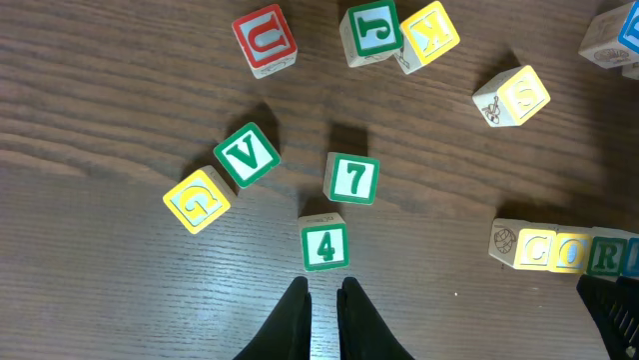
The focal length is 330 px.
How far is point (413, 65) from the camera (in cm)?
21.5
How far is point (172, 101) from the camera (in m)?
0.216
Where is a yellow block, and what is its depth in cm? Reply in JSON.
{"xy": [429, 30], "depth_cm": 20.2}
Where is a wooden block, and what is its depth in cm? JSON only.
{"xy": [261, 29], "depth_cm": 18.9}
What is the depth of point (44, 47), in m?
0.203
